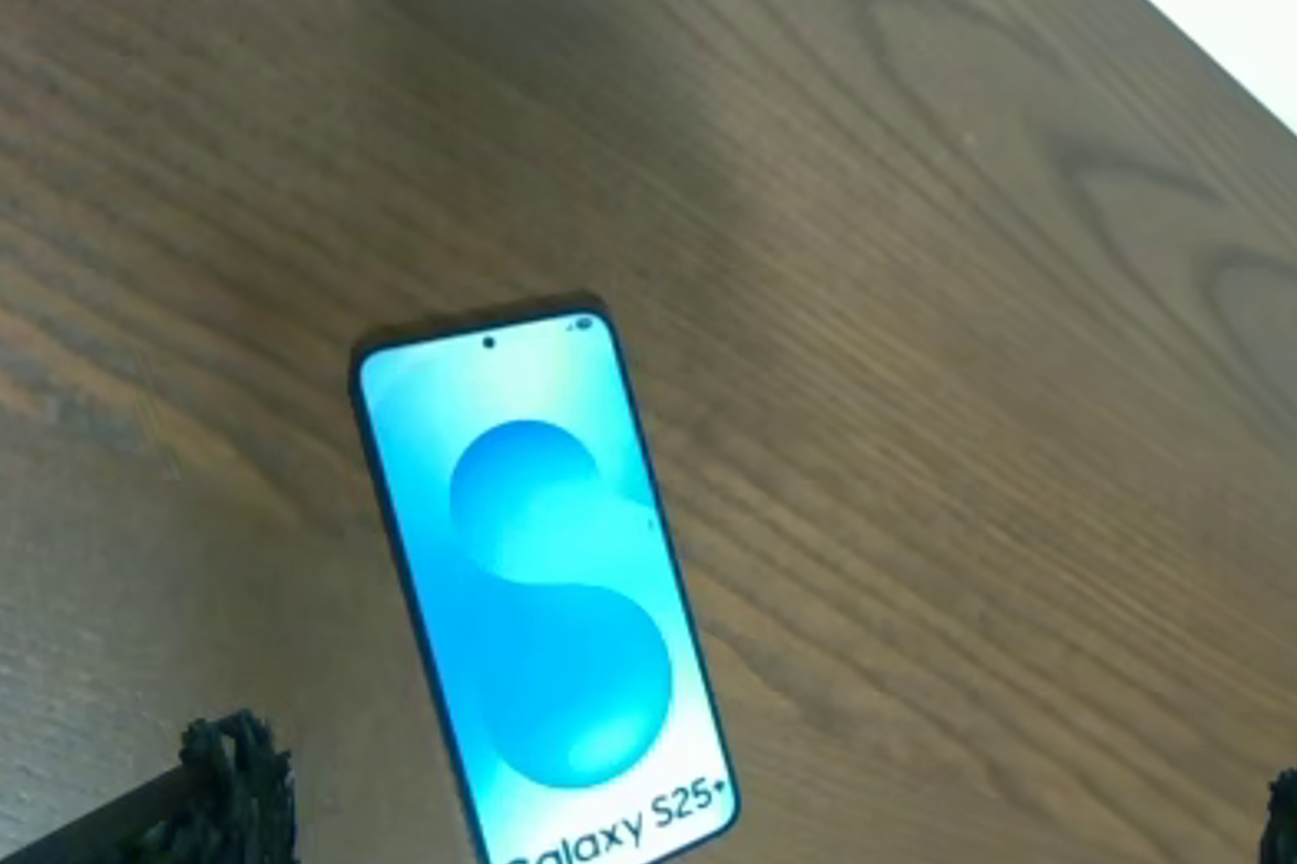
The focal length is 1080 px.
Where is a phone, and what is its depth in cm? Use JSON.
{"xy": [507, 451], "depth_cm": 29.2}
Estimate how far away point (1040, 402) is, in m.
0.411
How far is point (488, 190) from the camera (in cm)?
30.8
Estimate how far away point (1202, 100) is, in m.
0.490
